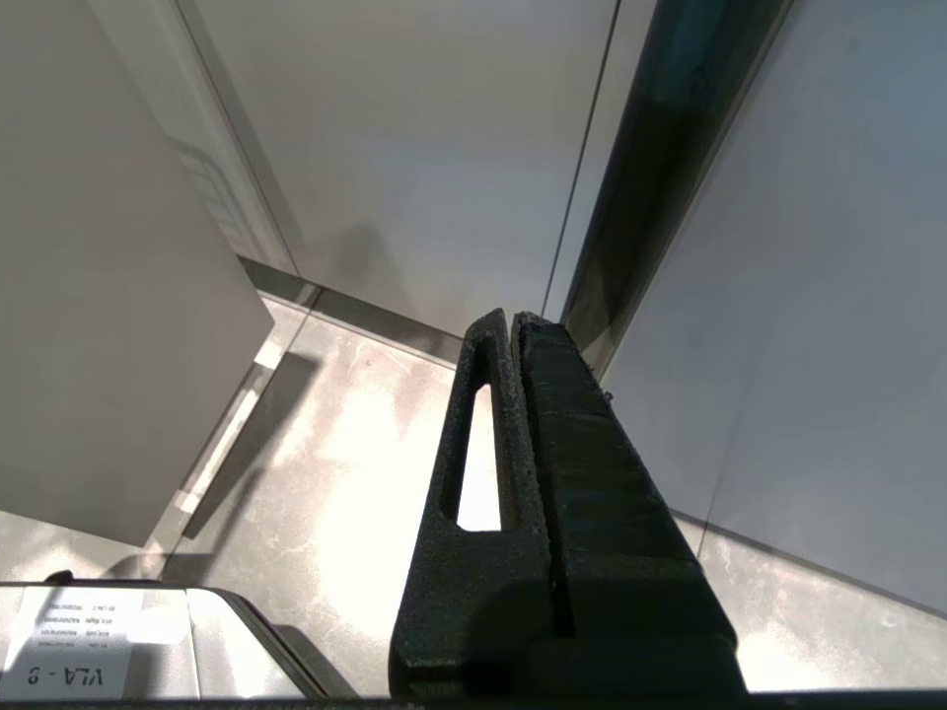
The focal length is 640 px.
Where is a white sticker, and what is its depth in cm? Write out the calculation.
Location: (70, 647)
Endpoints: (10, 643), (131, 643)
Apparent size = 131 - 10 = 121 px
True size: about 9.7 cm
Distance = focal length * true size / apparent size = 640 * 9.7 / 121 = 51.3 cm
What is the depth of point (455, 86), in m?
0.424
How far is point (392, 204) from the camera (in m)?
0.577
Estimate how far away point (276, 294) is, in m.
0.906
